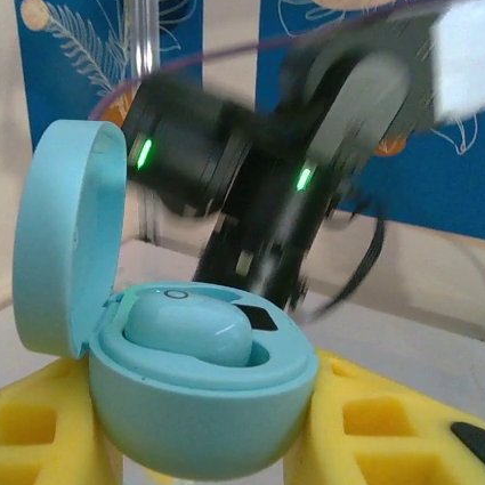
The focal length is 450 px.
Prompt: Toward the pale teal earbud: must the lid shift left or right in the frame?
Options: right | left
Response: right

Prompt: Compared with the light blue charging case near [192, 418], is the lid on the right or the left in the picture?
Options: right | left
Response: left

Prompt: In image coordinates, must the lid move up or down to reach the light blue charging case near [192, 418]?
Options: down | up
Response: down

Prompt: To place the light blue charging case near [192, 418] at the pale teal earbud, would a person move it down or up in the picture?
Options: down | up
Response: up

